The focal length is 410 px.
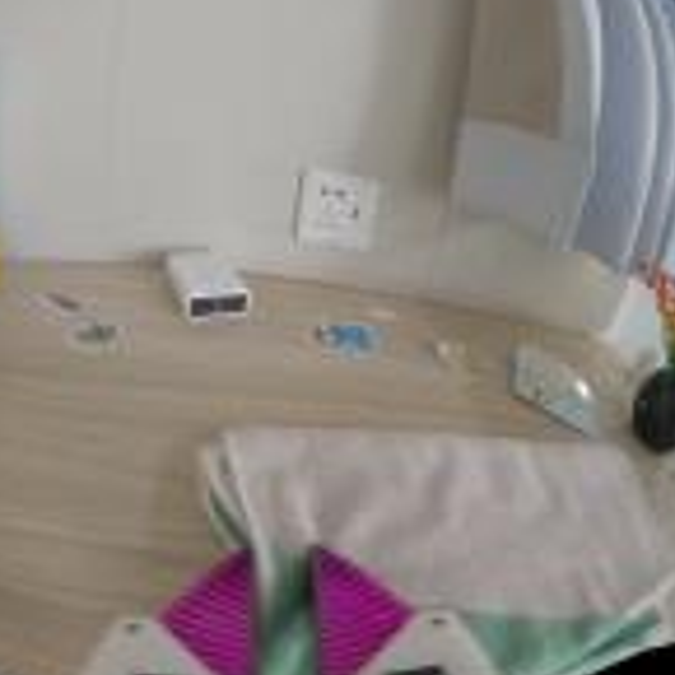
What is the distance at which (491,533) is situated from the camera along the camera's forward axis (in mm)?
217

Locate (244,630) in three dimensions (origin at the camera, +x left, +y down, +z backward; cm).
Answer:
(2.3, 7.7, -8.6)

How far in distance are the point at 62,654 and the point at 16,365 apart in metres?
0.246

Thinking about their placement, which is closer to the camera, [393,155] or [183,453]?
[183,453]

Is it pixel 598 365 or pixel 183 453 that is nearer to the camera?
pixel 183 453

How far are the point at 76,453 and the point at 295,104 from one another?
0.396m

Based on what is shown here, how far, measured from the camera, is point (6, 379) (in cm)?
24.7

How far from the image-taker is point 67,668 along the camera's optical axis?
0.338 feet

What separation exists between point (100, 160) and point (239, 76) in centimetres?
18.6

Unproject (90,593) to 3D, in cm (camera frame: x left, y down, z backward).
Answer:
(11.8, 12.2, -14.1)

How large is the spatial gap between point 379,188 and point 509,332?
0.839 ft

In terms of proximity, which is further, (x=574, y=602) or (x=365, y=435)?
(x=365, y=435)

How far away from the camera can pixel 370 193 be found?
0.457 m

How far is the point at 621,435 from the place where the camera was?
0.386 meters

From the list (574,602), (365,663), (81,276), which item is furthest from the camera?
(81,276)

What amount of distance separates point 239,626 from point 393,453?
18.3cm

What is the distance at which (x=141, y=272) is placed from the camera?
1.448 ft

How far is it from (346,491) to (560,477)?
0.185 meters

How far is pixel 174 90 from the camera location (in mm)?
361

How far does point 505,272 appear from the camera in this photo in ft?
1.761

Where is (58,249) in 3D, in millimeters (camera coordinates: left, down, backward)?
(353, -131, -431)

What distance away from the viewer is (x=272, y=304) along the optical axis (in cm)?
43.2

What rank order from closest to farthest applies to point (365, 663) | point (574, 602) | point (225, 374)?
point (365, 663) < point (574, 602) < point (225, 374)
